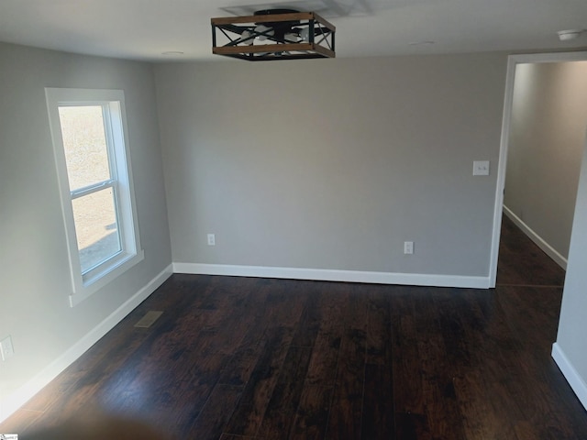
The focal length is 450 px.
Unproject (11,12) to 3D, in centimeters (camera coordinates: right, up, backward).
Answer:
(-112, 82, -179)

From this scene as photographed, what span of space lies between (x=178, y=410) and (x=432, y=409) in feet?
5.03

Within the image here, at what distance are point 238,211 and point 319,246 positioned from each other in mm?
899

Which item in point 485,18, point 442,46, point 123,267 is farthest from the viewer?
point 123,267

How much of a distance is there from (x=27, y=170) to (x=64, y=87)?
68cm

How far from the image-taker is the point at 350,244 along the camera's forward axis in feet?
14.7

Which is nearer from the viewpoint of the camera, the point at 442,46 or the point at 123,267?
the point at 442,46

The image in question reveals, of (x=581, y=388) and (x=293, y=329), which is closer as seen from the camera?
(x=581, y=388)

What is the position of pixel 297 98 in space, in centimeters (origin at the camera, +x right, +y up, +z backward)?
(4, 113, -419)

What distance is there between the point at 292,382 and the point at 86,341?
5.32ft

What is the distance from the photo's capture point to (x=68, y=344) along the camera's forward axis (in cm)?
323

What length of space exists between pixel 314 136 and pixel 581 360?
8.90 feet

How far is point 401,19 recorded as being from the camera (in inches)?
80.9

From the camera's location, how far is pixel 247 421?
2.64 metres

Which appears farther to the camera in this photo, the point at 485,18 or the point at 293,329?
the point at 293,329

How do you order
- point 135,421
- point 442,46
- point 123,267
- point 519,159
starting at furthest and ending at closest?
point 519,159 → point 123,267 → point 442,46 → point 135,421

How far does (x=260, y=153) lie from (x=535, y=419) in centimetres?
305

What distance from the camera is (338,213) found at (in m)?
4.40

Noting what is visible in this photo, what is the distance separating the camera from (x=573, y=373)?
2.86 m

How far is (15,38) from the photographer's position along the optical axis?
247cm

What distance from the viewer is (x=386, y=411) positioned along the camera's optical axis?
2699 mm

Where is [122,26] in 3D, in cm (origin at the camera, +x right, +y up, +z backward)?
(-81, 92, -215)

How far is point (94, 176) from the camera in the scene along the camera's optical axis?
3.67 m
